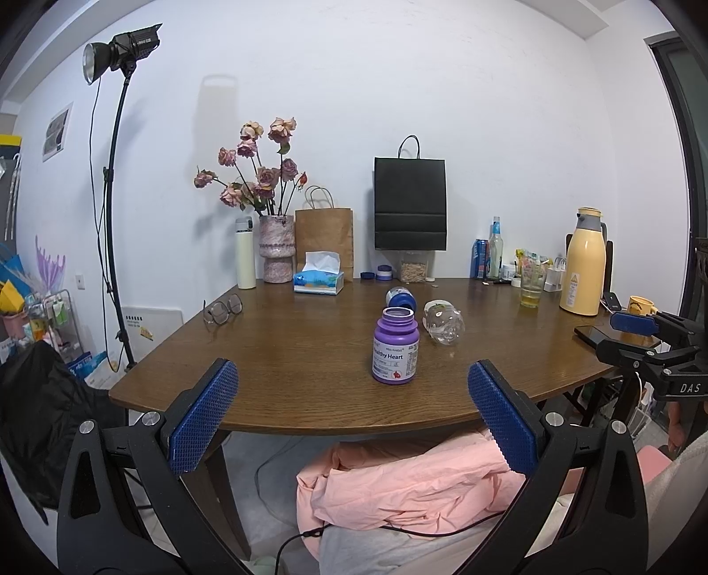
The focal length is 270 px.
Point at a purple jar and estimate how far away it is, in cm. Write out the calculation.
Location: (397, 336)
Opposite edges: (392, 383), (399, 307)
Size in the image = sqrt((399 - 392)^2 + (383 - 307)^2) = 76 px
True size ≈ 10.6 cm
Distance = focal length * true size / size in the image = 270 * 10.6 / 76 = 37.7 cm
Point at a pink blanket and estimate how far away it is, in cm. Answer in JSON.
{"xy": [372, 484], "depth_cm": 26.4}
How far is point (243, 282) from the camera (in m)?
0.849
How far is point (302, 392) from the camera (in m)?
0.336
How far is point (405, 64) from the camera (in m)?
0.865
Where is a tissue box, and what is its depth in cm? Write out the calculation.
Location: (305, 282)
Opposite edges: (293, 281), (343, 283)
Size in the image = sqrt((343 - 293)^2 + (283 - 281)^2) = 50 px
True size ≈ 15.0 cm
Distance = focal length * true size / size in the image = 270 * 15.0 / 50 = 81.0 cm
